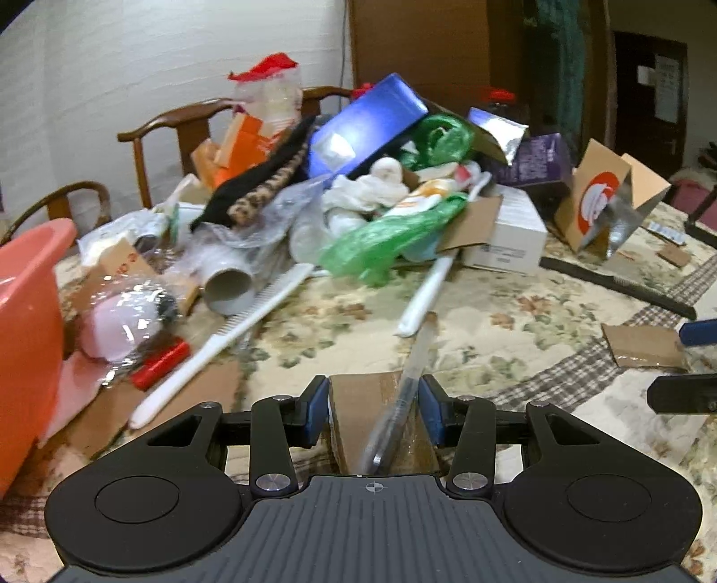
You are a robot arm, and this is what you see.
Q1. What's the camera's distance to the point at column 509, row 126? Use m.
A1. About 0.31 m

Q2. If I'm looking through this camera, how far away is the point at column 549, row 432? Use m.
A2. About 0.07 m

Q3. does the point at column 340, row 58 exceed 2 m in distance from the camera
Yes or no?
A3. No

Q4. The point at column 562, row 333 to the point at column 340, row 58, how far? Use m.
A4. About 1.57 m

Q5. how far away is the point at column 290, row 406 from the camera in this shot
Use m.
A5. About 0.10 m

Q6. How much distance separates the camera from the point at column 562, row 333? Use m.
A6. About 0.20 m

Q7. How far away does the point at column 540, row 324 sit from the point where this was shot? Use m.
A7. About 0.21 m

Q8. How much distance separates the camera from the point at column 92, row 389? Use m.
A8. About 0.16 m

